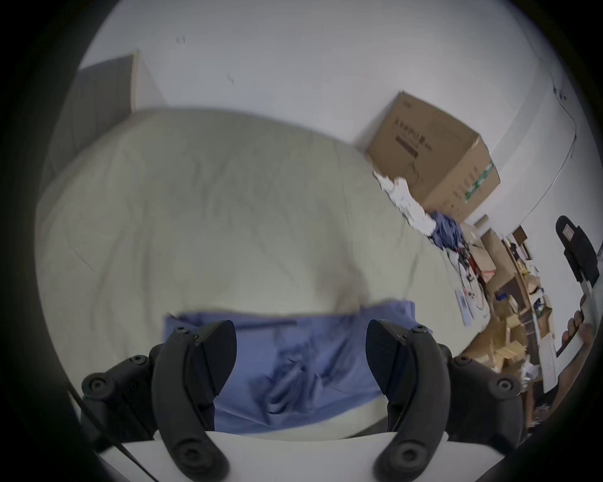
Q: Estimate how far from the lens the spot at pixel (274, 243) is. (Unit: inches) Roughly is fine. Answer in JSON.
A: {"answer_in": 13}
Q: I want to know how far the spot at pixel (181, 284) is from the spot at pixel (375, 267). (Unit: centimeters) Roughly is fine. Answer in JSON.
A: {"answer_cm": 40}
